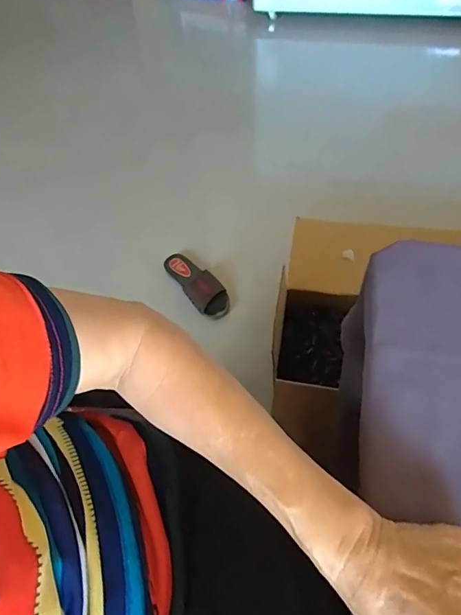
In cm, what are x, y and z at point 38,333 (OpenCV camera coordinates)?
(-10.0, 1.3, 21.9)

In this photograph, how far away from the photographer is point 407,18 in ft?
6.266

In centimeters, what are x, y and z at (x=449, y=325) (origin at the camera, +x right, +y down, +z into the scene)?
(19.7, 1.5, 37.4)

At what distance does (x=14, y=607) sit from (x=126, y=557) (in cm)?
12.3

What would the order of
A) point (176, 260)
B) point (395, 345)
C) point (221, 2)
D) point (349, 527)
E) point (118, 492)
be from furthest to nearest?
point (221, 2) > point (176, 260) > point (395, 345) > point (118, 492) > point (349, 527)

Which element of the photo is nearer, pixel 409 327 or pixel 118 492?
pixel 118 492

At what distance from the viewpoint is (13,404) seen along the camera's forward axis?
8.36 inches

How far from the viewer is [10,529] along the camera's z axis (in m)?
0.207

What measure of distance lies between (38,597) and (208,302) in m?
0.801

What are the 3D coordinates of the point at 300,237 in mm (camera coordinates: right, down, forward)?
(152, -153, 887)

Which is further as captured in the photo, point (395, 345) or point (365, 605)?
point (395, 345)

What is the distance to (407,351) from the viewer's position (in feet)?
1.204

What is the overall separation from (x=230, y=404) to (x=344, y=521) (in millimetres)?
102

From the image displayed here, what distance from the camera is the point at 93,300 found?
293 millimetres

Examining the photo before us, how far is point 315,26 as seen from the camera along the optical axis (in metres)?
1.985

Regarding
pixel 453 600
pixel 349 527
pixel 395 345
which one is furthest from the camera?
pixel 395 345

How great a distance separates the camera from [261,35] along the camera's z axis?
200.2 centimetres

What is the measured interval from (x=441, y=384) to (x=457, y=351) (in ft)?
0.118

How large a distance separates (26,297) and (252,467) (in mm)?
179

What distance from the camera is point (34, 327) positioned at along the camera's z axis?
218 millimetres

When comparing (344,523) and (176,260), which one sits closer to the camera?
(344,523)

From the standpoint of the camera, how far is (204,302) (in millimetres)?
1010

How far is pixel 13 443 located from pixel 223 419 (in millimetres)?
130
